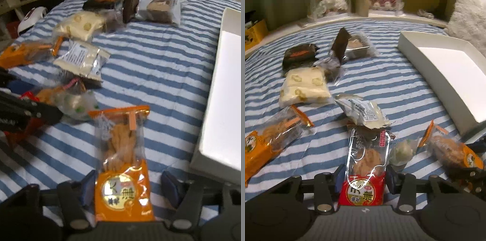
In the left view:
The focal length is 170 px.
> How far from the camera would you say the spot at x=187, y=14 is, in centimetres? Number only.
28.1
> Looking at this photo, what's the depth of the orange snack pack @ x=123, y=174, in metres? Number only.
0.124
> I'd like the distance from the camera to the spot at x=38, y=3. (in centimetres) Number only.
68.5
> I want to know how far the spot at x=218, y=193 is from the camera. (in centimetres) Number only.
7.5
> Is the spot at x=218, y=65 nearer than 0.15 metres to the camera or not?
nope
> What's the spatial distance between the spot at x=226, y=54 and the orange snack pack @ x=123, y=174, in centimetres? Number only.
24.1
